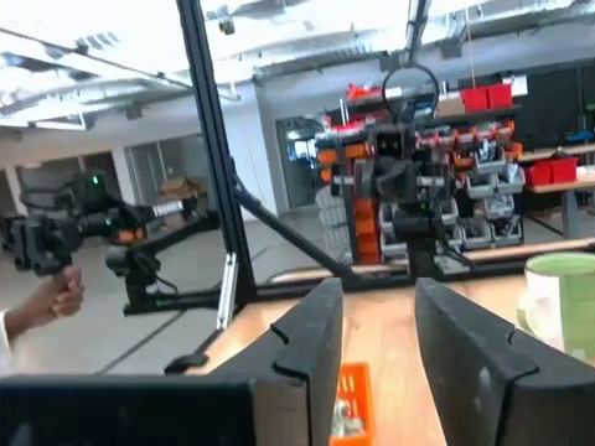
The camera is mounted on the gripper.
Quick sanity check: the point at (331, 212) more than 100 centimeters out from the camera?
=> Yes
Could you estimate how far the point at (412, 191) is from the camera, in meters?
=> 0.567
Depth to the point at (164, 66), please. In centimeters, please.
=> 473.2
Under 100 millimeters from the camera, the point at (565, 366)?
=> Yes
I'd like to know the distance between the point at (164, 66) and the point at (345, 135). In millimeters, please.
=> 3119
